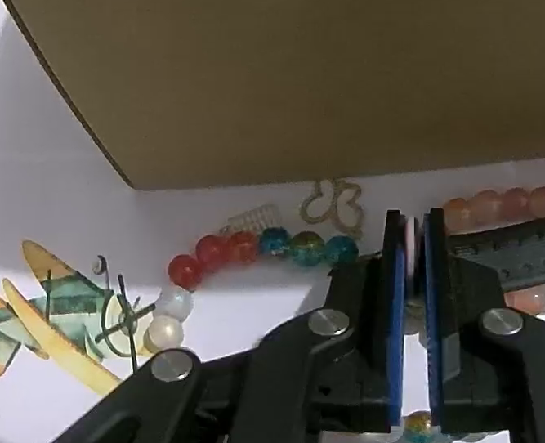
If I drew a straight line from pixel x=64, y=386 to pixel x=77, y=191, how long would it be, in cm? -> roughly 6.2 centimeters
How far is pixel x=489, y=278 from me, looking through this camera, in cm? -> roughly 9.1 centimeters
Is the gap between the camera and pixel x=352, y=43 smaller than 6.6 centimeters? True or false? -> false
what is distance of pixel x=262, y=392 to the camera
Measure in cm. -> roughly 7.1 centimeters
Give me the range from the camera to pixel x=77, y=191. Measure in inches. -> roughly 6.3 inches
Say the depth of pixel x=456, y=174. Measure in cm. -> roughly 14.9 centimeters
